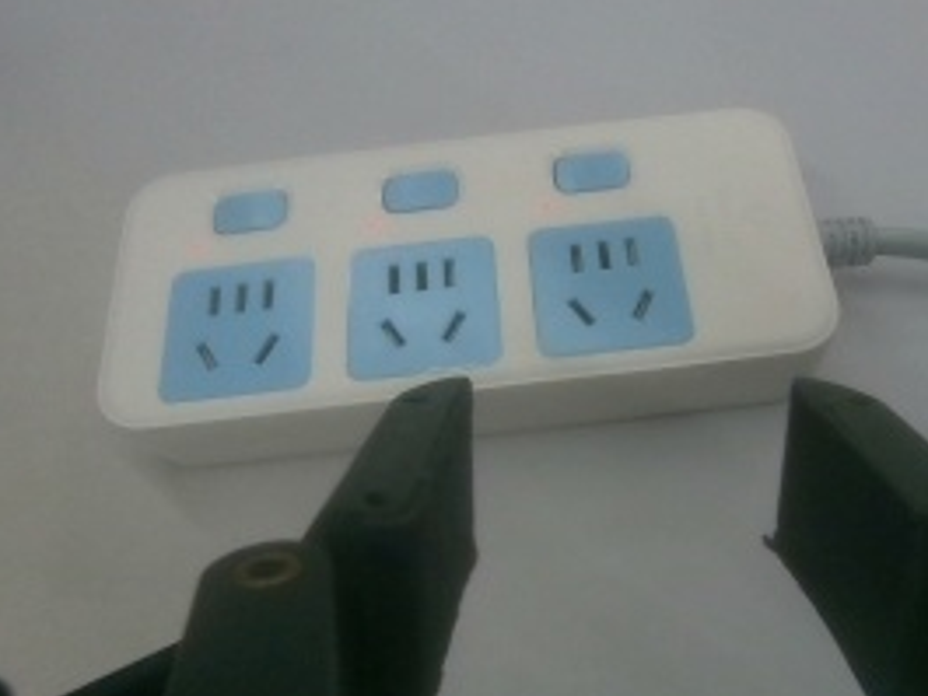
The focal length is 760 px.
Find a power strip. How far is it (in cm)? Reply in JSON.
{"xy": [467, 281], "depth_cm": 17.5}
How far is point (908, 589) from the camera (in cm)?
7.2
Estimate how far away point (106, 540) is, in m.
0.185
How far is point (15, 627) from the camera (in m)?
0.178
